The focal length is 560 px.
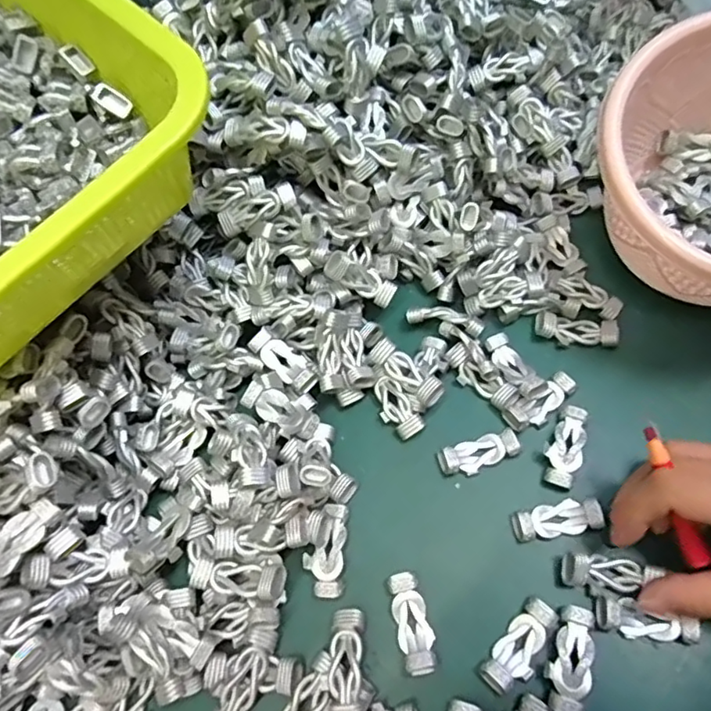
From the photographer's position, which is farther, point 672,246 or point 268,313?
point 268,313

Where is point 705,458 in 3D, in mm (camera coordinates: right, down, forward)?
(154, 45, 245)

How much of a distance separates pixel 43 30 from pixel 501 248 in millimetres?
275

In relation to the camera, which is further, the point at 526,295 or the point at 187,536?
the point at 526,295

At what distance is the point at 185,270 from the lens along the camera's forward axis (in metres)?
0.334

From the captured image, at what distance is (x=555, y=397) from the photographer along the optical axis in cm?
30.0

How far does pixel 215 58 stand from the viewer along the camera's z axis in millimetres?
319

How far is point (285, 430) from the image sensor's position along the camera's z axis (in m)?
0.293

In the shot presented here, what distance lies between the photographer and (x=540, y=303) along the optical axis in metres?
0.316

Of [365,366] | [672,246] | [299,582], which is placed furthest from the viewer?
[365,366]

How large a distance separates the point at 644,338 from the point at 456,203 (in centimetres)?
13.2

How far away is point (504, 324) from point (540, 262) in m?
0.043

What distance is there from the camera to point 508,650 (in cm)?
25.6

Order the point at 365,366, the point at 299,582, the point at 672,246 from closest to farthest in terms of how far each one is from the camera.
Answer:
1. the point at 672,246
2. the point at 299,582
3. the point at 365,366

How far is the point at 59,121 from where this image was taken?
0.907 feet

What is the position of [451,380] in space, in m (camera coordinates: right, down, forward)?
(0.054, 0.014, 0.315)

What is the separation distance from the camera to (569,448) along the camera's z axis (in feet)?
0.930

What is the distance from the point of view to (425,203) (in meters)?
0.329

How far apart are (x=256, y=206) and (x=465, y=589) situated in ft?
0.752

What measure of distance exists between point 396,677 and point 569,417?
0.152 m

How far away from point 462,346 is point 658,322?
113 millimetres

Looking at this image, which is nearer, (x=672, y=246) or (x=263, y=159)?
(x=672, y=246)

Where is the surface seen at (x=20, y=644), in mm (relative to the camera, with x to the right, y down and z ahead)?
(-137, 118, 236)
